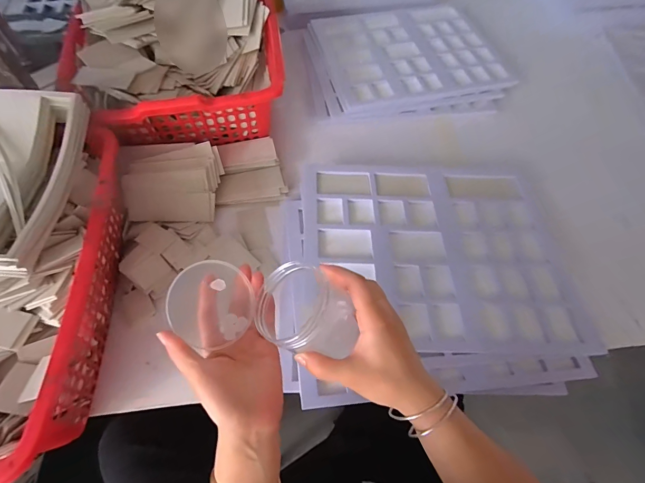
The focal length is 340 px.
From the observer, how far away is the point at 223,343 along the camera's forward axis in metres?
0.328

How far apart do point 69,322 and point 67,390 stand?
0.298 ft

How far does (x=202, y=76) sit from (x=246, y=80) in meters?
0.090

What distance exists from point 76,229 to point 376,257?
1.485 feet

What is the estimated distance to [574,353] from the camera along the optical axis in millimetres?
521

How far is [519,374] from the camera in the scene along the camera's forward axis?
51.7 centimetres

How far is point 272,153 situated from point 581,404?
51.27 inches

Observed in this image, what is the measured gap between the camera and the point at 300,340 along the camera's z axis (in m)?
0.326

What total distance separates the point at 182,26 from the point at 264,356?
0.643 meters

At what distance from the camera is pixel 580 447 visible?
1202 millimetres

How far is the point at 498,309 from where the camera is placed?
537 mm

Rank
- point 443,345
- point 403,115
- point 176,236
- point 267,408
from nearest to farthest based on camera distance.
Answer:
point 267,408 < point 443,345 < point 176,236 < point 403,115

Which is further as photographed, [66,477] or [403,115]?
[66,477]

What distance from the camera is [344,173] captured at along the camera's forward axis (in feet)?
2.136

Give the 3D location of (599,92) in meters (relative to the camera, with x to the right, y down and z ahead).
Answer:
(0.784, -0.426, 0.996)

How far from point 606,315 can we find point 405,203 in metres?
0.390

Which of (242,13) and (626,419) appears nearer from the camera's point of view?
(242,13)

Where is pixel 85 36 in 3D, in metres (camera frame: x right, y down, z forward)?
(-0.466, -0.403, 0.625)

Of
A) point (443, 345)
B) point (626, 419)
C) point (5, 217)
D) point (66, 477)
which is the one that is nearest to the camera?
point (5, 217)

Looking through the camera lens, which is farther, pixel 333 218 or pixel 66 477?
pixel 66 477

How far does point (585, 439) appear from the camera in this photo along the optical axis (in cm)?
119.4

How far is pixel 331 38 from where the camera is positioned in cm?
86.3

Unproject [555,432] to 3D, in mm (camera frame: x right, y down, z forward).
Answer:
(794, 655, 1231)
